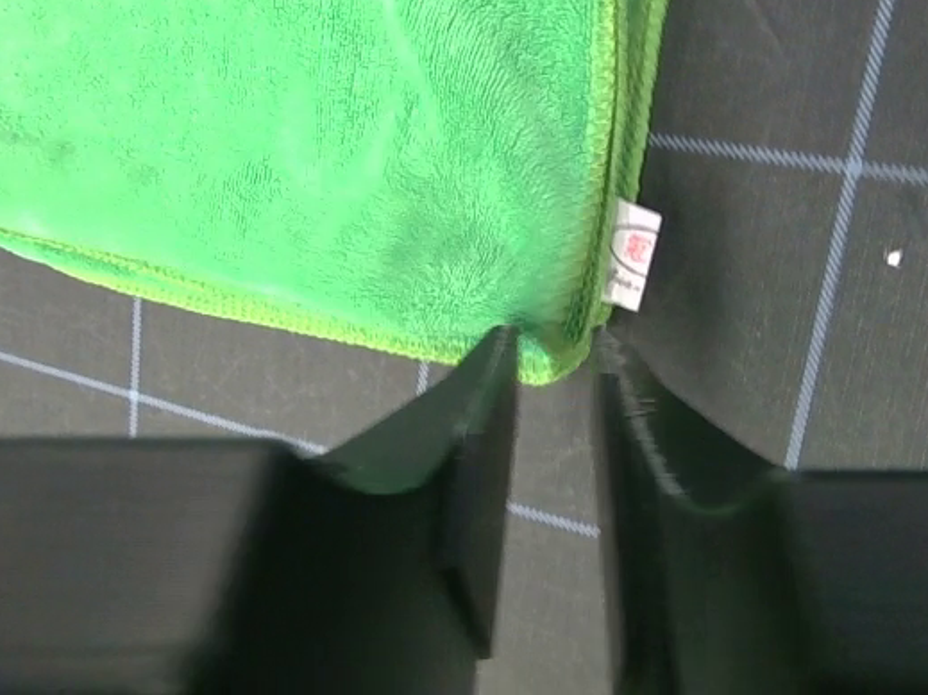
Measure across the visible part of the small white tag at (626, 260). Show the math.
Real size ≈ 2.5 cm
Edges: (616, 304), (640, 207)
Size in pixels = sqrt((640 - 616)^2 + (304 - 207)^2) = 100 px
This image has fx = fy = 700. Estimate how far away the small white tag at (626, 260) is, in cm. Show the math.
Depth = focal length * real size / size in pixels = 700 * 2.5 / 100 = 17.5 cm
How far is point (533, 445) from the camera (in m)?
0.197
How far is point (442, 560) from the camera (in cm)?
6.6
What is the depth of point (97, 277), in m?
0.224
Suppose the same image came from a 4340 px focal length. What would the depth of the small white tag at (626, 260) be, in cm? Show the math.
Depth = focal length * real size / size in pixels = 4340 * 2.5 / 100 = 108.5 cm
